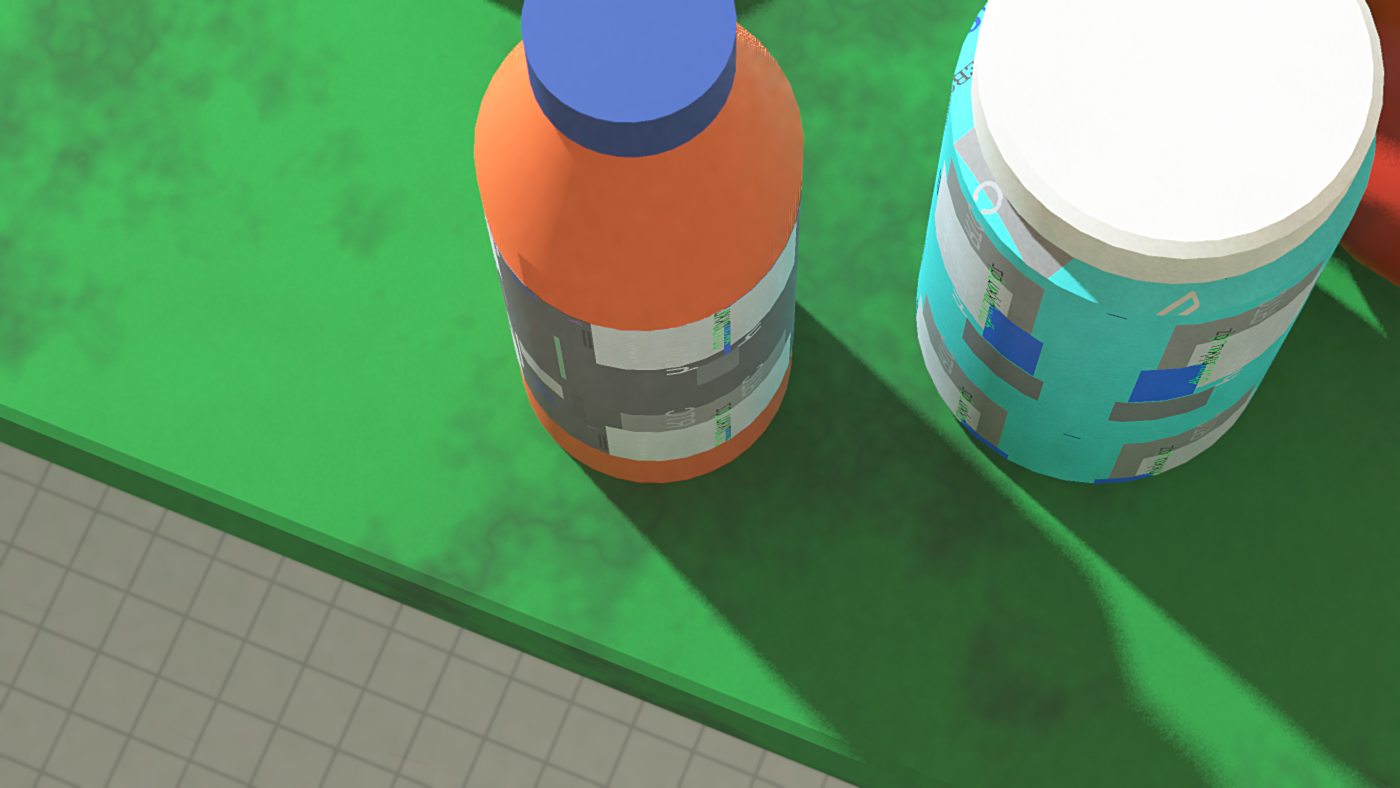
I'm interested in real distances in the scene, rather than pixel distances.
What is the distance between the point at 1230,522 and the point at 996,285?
0.097 meters

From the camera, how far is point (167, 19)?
0.576 meters

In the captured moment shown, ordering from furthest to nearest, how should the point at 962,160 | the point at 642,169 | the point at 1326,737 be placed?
1. the point at 1326,737
2. the point at 962,160
3. the point at 642,169

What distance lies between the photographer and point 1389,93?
505mm

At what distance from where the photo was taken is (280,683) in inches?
55.63

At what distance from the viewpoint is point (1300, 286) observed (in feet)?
1.513

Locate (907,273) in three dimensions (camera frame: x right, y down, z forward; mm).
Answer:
(39, -23, 559)

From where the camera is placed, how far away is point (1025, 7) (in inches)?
17.46

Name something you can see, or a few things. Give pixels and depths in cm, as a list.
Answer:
- bottle (645, 229): 43.7 cm

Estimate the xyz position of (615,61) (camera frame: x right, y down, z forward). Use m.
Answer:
(-0.012, -0.046, 0.412)

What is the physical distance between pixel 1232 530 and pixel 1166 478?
0.015 metres

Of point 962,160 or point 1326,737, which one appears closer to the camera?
point 962,160

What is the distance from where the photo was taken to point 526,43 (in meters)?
0.413

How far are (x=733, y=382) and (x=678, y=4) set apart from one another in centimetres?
10.3

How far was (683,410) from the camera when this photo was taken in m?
0.505

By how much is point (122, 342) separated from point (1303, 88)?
0.232 metres

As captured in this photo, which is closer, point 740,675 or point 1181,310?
point 1181,310

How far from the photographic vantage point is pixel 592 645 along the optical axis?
539 mm
